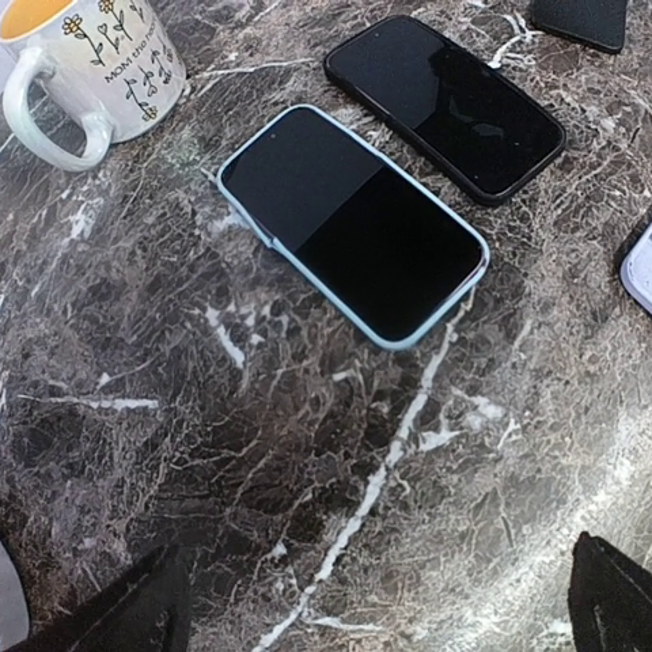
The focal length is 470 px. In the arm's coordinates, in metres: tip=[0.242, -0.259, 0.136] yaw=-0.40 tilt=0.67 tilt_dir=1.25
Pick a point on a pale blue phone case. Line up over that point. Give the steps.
Pale blue phone case: at (262, 234)
Where the gripper would land: (397, 506)
Gap right in the picture ≈ -0.067 m
Gap up in the picture ≈ 0.138 m
Picture right, in the arm's axes = (cos(yaw), sin(yaw)) = (cos(-0.40), sin(-0.40)) = (0.921, -0.389)
Picture up, in the arm's axes = (-sin(yaw), cos(yaw)) = (0.389, 0.921)
Move = gap right · picture right + gap up · picture up = -0.067 · (0.921, -0.389) + 0.138 · (0.389, 0.921) = (-0.008, 0.153) m
New position = tip + move = (0.242, -0.259) + (-0.008, 0.153) = (0.234, -0.106) m
Length of the move = √((-0.008)² + 0.153²) = 0.153 m
Already lined up (within 0.02 m)? 0.153 ≥ 0.02, so no
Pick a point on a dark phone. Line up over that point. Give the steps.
Dark phone: at (594, 23)
Where the gripper would land: (397, 506)
Gap right in the picture ≈ 0.159 m
Gap up in the picture ≈ 0.313 m
Picture right, in the arm's axes = (cos(yaw), sin(yaw)) = (cos(-0.40), sin(-0.40)) = (0.921, -0.389)
Picture up, in the arm's axes = (-sin(yaw), cos(yaw)) = (0.389, 0.921)
Move = gap right · picture right + gap up · picture up = 0.159 · (0.921, -0.389) + 0.313 · (0.389, 0.921) = (0.268, 0.226) m
New position = tip + move = (0.242, -0.259) + (0.268, 0.226) = (0.510, -0.033) m
Length of the move = √(0.268² + 0.226²) = 0.351 m
Already lined up (within 0.02 m)? 0.351 ≥ 0.02, so no
